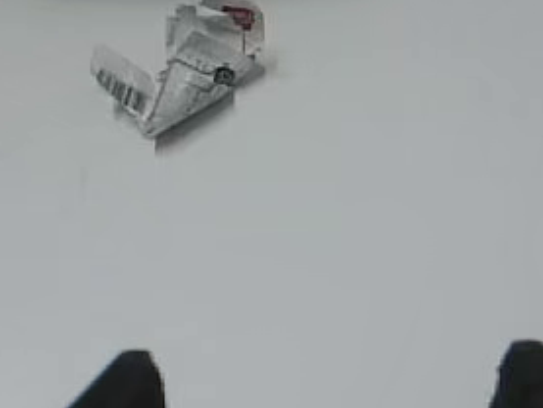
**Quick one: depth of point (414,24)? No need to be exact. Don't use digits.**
forty-nine centimetres

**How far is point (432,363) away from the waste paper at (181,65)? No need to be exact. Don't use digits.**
nineteen centimetres

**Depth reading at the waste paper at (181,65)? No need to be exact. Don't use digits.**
forty-five centimetres

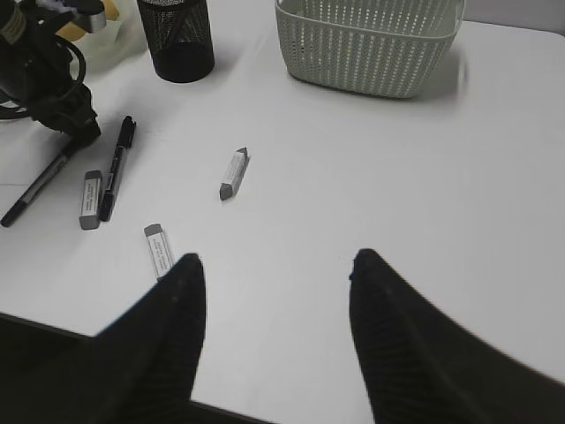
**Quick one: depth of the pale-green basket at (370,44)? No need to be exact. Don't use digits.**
forty-five centimetres

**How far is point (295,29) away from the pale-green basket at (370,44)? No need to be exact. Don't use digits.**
eight centimetres

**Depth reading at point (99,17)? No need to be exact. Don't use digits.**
thirty-six centimetres

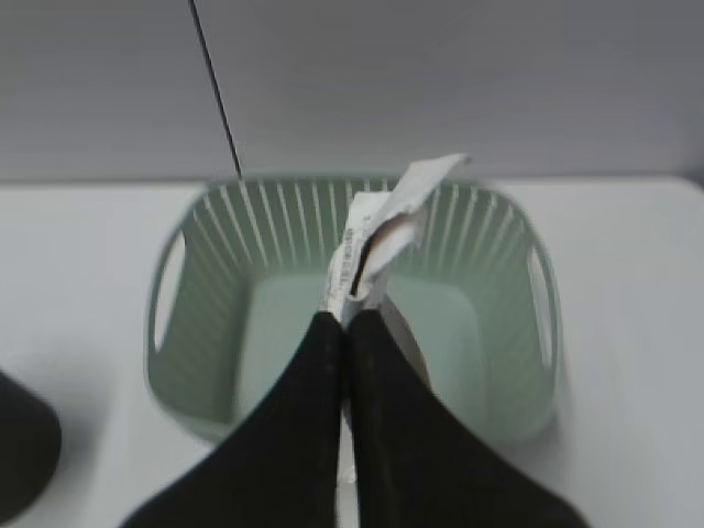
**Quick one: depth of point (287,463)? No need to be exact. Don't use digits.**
seven centimetres

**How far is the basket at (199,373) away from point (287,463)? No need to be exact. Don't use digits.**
twenty-five centimetres

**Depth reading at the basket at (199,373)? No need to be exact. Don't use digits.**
thirty centimetres

